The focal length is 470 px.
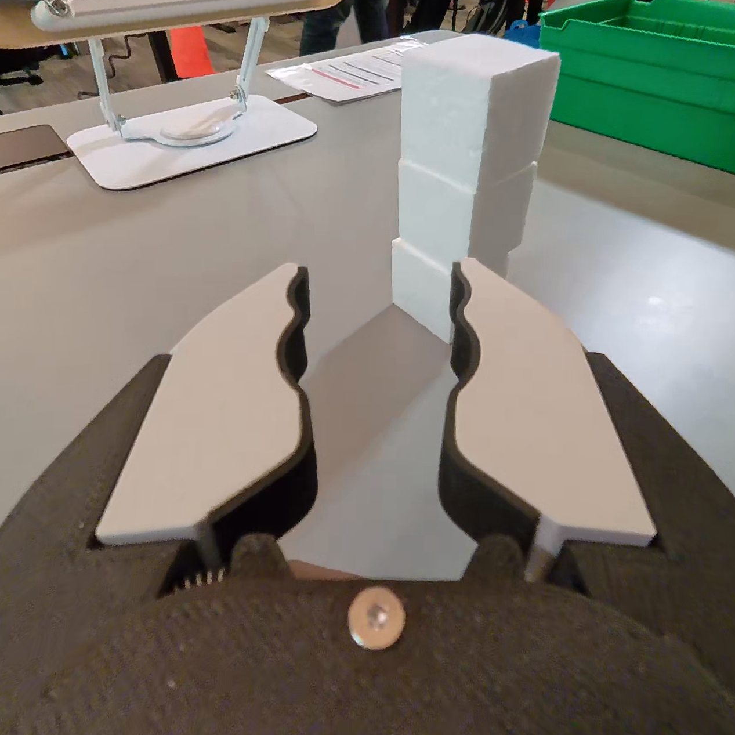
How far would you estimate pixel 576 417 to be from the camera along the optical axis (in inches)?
3.09

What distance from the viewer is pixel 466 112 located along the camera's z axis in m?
0.174

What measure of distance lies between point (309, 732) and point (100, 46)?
0.470 metres

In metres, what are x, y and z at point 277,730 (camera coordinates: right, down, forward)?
(-0.008, 0.032, 0.048)

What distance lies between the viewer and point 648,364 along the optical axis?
0.838ft

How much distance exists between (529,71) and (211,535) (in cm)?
19.3

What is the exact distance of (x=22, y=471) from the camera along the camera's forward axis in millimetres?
227

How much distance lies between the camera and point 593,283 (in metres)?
0.302

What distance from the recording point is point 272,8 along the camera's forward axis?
14.21 inches

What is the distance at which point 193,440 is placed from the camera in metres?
0.078

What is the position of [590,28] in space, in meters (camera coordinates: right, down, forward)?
(0.215, -0.329, 0.397)

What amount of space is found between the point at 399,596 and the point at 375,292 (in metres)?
0.257

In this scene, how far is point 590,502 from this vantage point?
68mm

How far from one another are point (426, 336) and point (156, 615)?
0.231 m

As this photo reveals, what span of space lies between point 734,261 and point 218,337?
1.210 ft

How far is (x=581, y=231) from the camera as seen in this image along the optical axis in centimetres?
34.3

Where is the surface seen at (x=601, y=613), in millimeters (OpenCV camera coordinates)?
(25, 25, 54)
